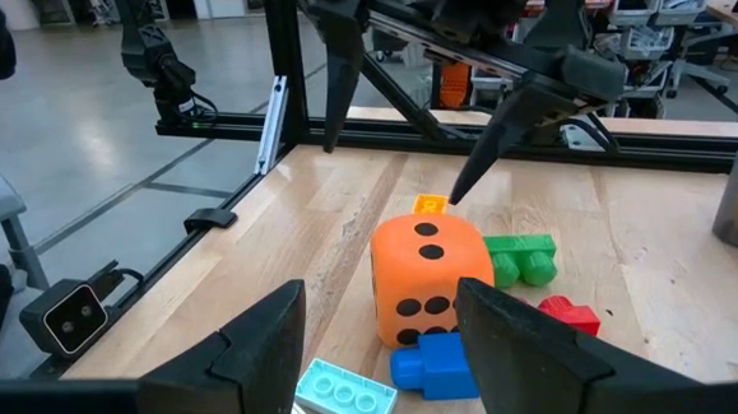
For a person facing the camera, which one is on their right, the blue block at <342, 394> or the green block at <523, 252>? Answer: The blue block.
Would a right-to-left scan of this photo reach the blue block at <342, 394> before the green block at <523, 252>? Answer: No.
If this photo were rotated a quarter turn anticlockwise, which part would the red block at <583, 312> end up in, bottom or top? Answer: Top.
